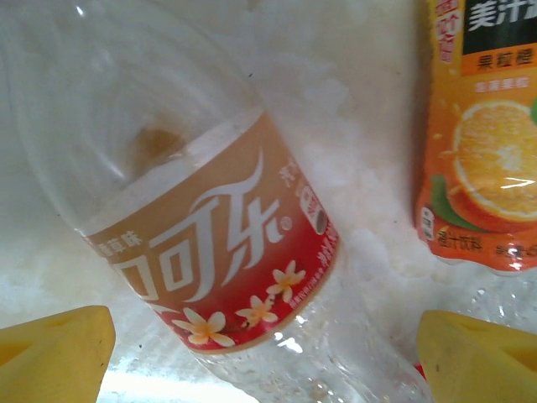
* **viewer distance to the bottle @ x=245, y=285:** 77 mm
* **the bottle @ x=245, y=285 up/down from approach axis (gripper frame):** up by 21 mm
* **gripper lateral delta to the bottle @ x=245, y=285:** left by 5 mm
